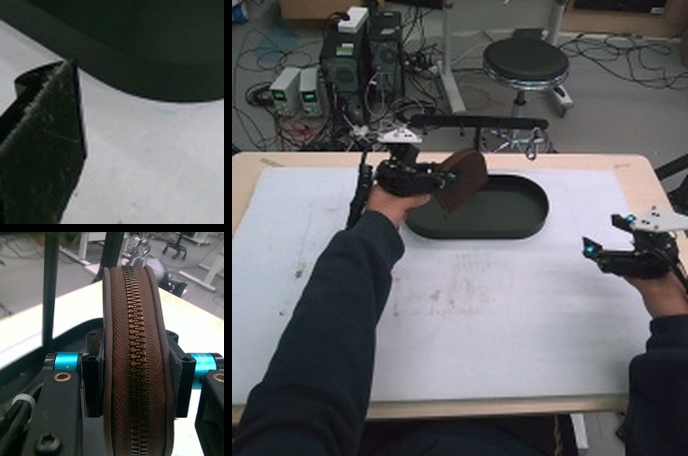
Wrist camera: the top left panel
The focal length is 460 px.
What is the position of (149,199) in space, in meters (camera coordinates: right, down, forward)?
(0.018, 0.041, 0.212)

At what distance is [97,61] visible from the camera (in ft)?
0.85

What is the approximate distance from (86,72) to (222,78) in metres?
0.08

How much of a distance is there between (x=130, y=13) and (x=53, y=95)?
0.731 ft

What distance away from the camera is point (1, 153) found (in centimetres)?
7.8

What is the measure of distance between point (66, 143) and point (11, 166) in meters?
0.02

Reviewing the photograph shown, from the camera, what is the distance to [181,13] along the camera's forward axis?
0.31m

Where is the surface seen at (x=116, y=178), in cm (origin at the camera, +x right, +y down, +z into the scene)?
(0.3, 3.2, 22.1)

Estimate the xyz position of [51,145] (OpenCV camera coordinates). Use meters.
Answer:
(-0.012, 0.007, 0.097)

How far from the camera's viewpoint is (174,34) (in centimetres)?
29.5

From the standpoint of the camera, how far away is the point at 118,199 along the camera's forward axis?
0.21 meters

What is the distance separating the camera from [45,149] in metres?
0.09

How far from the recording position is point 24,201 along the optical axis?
85 mm

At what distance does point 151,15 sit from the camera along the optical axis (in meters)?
0.31

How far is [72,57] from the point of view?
272mm

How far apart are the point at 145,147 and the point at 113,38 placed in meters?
0.09
